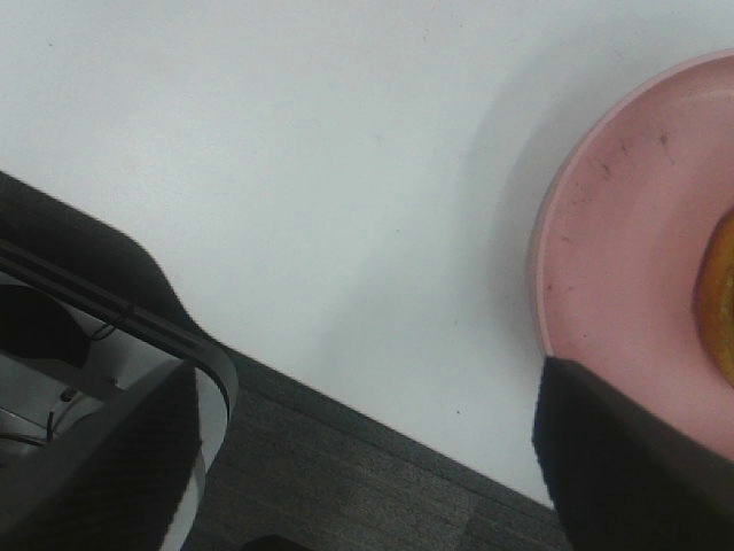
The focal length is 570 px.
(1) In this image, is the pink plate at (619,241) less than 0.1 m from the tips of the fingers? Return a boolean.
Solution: false
